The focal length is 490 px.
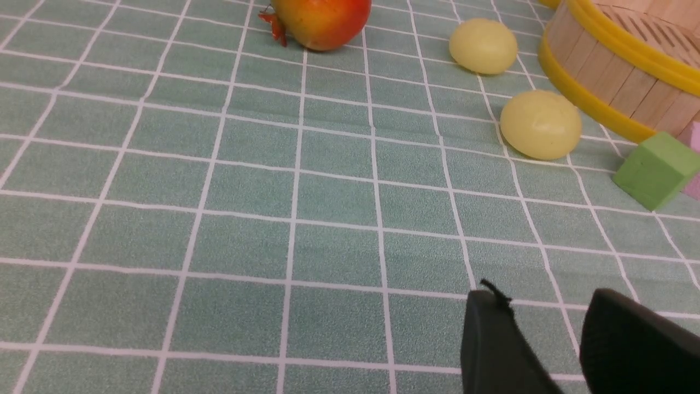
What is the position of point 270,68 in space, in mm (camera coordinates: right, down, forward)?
(-59, -98, 358)

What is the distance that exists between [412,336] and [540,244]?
0.360 feet

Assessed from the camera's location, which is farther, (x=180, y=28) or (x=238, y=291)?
(x=180, y=28)

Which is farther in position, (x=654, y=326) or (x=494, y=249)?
(x=494, y=249)

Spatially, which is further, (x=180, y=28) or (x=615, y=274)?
(x=180, y=28)

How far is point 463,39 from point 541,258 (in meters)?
0.203

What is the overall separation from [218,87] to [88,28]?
106mm

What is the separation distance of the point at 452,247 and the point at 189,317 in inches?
5.57

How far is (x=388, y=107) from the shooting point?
356 millimetres

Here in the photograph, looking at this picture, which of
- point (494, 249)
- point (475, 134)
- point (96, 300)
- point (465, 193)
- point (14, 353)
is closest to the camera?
point (14, 353)

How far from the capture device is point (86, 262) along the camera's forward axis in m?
0.218

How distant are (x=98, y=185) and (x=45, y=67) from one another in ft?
0.367

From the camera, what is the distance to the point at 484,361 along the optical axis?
0.266 feet

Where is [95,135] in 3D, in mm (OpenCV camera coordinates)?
(-141, -37, 272)

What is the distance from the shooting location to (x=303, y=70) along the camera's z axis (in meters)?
0.365

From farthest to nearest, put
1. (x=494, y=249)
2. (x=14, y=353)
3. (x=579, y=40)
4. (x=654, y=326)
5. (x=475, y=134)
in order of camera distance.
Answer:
(x=579, y=40) > (x=475, y=134) > (x=494, y=249) > (x=14, y=353) > (x=654, y=326)

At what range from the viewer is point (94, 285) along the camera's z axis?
0.211 metres

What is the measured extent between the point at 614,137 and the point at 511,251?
181 millimetres

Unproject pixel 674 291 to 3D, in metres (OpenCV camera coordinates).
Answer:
(0.187, 0.051, 0.288)

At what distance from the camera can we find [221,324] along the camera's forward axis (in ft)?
0.696

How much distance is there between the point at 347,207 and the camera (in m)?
0.277

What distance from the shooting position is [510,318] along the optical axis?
0.097 meters

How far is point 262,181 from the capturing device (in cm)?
27.7
